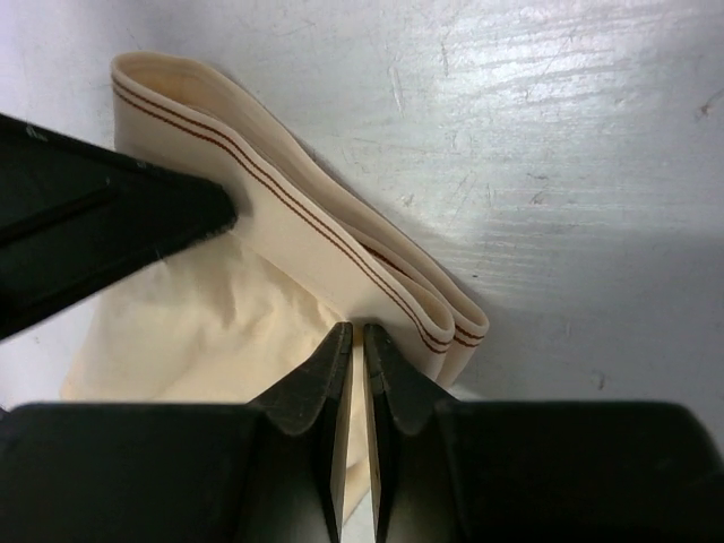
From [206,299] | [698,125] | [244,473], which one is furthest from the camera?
[206,299]

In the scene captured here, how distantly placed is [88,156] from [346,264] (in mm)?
81

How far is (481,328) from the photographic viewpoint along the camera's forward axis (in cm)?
12.7

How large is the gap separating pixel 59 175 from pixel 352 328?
0.309 feet

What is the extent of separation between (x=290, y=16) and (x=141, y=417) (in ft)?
0.437

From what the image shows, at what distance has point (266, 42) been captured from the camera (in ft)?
0.463

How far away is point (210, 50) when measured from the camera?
0.511ft

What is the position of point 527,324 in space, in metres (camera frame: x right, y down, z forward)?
(0.046, 0.015, 0.122)

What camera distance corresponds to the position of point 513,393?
131 millimetres

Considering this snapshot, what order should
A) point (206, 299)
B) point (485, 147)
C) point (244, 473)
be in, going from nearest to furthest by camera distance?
point (244, 473) → point (485, 147) → point (206, 299)

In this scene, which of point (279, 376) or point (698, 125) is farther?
point (279, 376)

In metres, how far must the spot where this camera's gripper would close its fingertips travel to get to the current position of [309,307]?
0.021

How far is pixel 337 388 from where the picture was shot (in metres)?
0.096

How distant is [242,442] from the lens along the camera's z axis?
1.38 inches

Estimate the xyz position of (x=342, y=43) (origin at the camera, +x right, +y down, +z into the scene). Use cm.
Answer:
(-0.5, -6.5, 12.6)

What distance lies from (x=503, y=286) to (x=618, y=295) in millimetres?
28

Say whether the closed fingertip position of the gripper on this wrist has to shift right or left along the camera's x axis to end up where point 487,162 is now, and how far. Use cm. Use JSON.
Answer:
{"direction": "right", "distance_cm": 3.6}

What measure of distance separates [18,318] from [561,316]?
14.1 cm

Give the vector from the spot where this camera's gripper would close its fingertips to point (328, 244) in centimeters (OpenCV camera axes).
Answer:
(-0.7, -2.7, -0.4)

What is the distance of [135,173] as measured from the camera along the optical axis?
0.132 metres

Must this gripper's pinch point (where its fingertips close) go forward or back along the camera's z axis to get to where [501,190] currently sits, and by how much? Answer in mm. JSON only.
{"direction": "back", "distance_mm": 35}

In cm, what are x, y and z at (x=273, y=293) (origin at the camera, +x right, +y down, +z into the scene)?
(-3.2, 0.9, 16.8)

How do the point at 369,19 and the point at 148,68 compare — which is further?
the point at 148,68

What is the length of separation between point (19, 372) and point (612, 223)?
0.525 metres

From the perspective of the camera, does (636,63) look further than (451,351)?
No

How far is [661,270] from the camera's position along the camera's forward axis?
0.100m

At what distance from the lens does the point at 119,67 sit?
149mm
